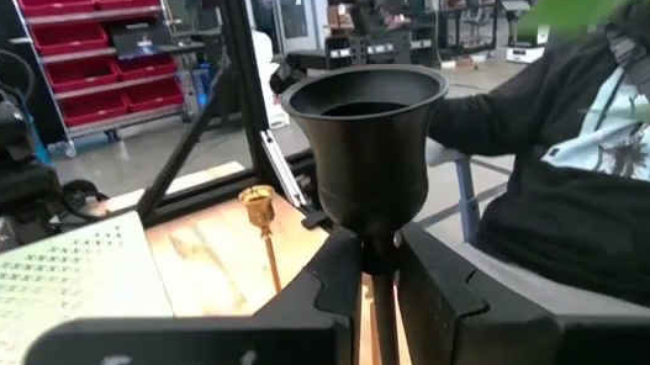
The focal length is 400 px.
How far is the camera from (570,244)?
63.1 centimetres

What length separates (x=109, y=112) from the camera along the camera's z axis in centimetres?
397.4

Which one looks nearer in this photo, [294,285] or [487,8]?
[294,285]

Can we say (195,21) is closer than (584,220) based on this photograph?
No

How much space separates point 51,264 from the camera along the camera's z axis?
31.9cm

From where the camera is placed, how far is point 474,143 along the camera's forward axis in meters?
0.85

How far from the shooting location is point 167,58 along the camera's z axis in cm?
408.9

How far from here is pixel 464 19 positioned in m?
5.19

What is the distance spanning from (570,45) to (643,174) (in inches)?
12.65

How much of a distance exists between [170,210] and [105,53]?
12.538ft

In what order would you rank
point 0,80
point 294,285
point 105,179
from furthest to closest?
1. point 105,179
2. point 0,80
3. point 294,285

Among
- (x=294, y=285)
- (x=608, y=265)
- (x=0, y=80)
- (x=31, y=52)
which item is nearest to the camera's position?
(x=294, y=285)

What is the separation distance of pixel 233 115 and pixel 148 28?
3.867 ft

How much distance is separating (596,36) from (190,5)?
4048 millimetres

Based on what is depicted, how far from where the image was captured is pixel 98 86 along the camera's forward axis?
385.1 centimetres

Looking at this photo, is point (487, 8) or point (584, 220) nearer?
point (584, 220)

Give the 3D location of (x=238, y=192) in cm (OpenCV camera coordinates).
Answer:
(-15.5, 1.8, 73.3)

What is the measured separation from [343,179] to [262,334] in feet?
0.15

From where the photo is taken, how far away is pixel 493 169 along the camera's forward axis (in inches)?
101.81

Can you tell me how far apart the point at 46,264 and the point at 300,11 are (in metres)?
5.04

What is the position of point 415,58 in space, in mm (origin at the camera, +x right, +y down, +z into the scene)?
(151, -207, 653)

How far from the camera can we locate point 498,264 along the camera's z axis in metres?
0.71

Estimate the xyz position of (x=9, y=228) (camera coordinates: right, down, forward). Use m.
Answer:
(-0.446, 0.065, 0.584)
